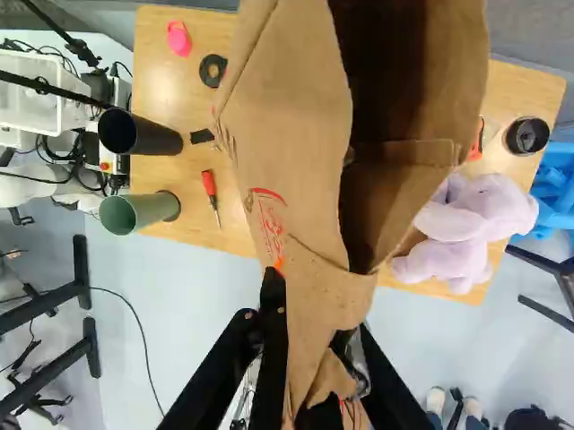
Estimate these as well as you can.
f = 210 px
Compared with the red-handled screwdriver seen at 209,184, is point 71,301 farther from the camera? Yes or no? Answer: Yes.
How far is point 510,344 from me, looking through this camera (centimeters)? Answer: That's 140.4cm.
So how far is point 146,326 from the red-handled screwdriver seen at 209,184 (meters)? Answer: Estimated: 1.602m.
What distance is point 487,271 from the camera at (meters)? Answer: Roughly 0.534m.
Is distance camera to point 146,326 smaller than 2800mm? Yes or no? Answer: Yes.
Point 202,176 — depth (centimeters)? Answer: Estimated at 57.6cm.
